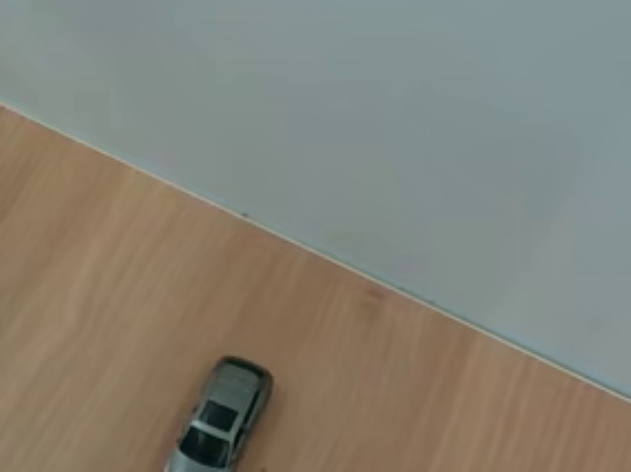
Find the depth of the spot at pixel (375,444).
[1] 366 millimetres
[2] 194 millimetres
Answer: [1]
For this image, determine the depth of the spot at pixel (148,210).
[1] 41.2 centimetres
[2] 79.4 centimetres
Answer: [1]
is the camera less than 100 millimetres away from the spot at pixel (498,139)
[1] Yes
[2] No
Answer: [2]
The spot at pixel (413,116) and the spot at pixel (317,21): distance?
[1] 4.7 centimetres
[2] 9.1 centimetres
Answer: [1]
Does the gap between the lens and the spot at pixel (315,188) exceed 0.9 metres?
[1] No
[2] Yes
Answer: [1]
